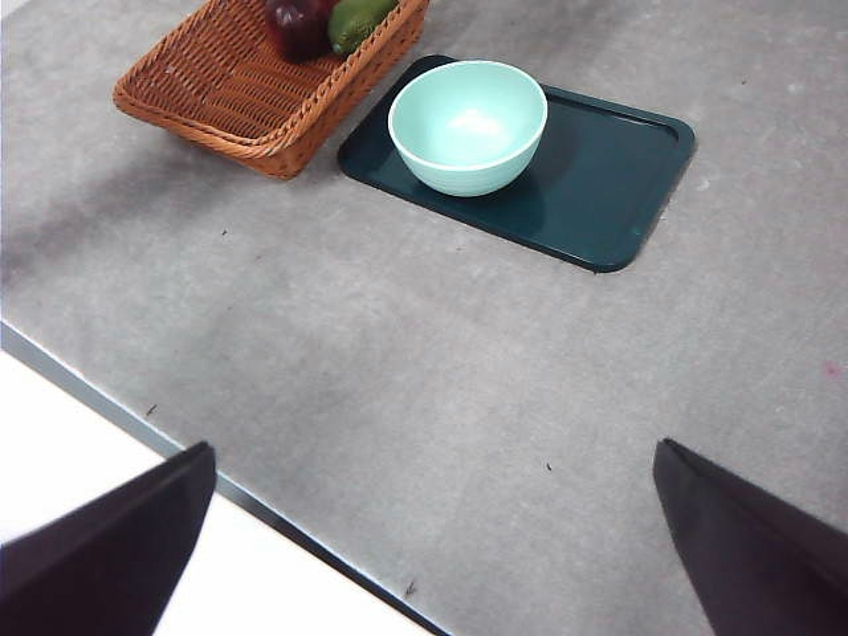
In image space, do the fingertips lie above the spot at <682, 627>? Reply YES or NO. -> YES.
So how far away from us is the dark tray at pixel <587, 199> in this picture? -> Approximately 466mm.
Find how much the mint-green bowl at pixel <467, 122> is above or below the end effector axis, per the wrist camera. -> 42mm up.
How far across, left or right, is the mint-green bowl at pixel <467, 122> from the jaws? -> 27mm to the right.
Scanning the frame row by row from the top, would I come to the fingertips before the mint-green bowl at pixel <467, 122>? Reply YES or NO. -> NO.
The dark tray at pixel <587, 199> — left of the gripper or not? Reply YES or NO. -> NO.
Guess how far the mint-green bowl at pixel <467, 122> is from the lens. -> Approximately 503mm.
